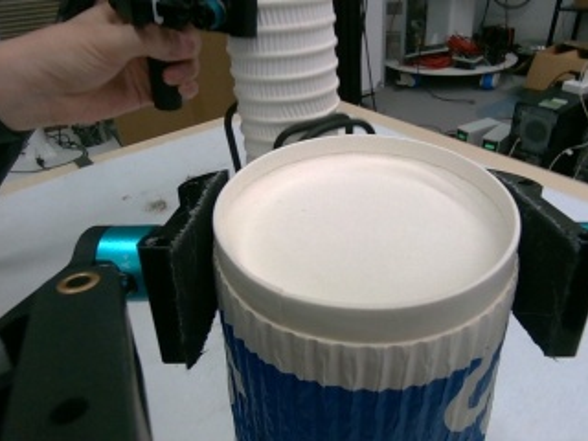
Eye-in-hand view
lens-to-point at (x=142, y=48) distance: 27.3 cm.
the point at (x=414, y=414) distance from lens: 7.0 cm.
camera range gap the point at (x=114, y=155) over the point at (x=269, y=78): 33.0 cm.
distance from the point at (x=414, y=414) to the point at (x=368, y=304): 2.5 cm.
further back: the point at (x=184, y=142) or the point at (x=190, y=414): The point at (x=184, y=142).
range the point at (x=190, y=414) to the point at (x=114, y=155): 45.2 cm.
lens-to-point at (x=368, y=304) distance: 6.2 cm.
